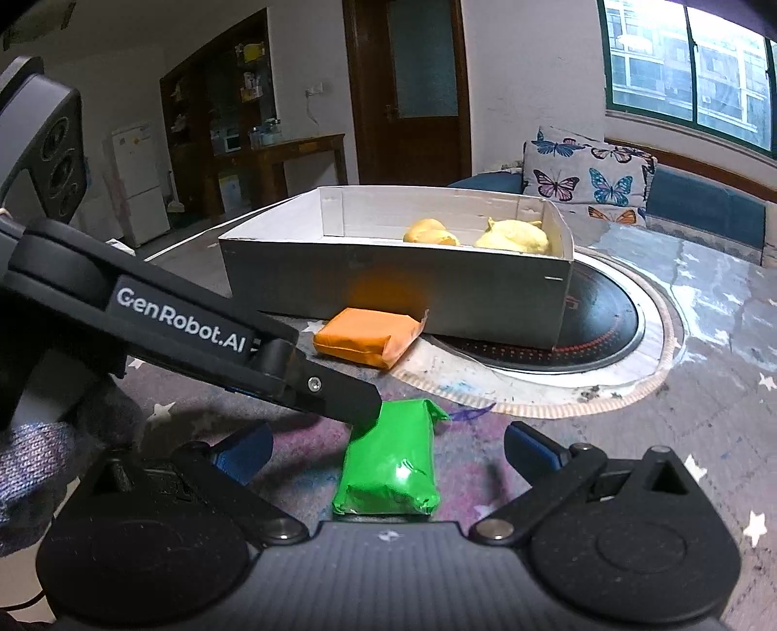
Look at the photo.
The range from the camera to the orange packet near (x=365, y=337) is 23.0 cm.
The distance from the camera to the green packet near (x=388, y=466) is 13.2 cm.
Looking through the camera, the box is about 25.2 cm away.
